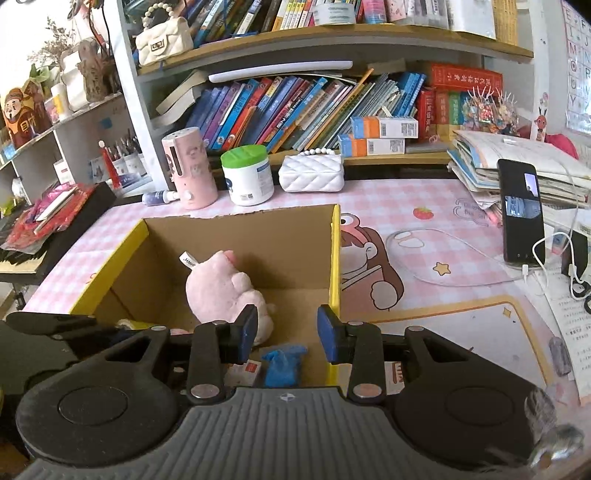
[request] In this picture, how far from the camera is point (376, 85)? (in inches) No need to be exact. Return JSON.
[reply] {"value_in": 21}
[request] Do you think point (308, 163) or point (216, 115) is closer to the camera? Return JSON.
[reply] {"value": "point (308, 163)"}
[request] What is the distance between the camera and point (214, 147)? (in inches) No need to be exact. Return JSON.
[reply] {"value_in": 26}
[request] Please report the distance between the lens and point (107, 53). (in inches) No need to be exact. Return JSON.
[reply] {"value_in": 21}
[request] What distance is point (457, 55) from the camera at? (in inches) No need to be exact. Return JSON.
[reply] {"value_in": 21}
